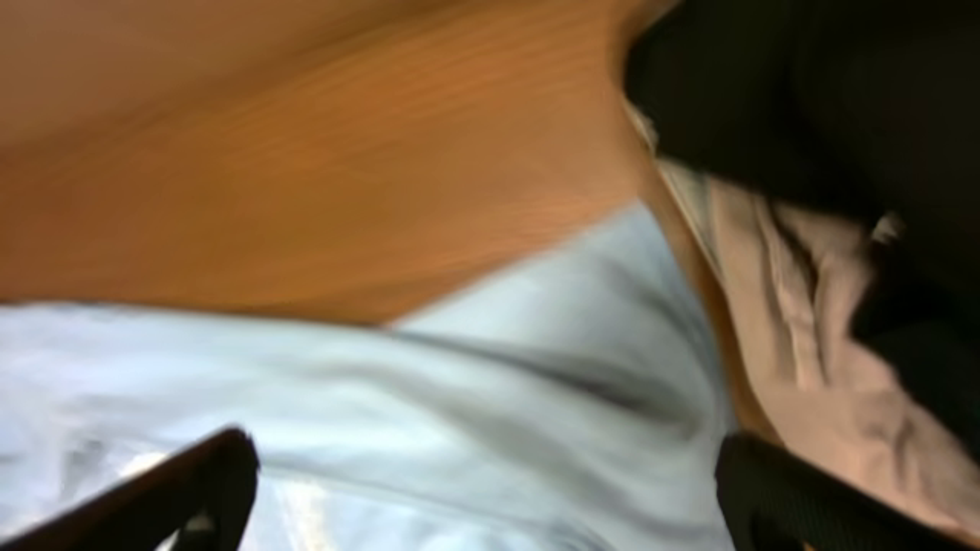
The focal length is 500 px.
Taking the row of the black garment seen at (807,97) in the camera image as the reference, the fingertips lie below it.
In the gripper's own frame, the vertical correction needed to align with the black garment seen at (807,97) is 60 mm up.
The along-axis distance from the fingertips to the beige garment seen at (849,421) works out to 86 mm.
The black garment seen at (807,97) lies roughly 124 mm from the fingertips.
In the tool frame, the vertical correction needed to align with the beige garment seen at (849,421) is 66 mm down.
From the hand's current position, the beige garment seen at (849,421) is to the right.
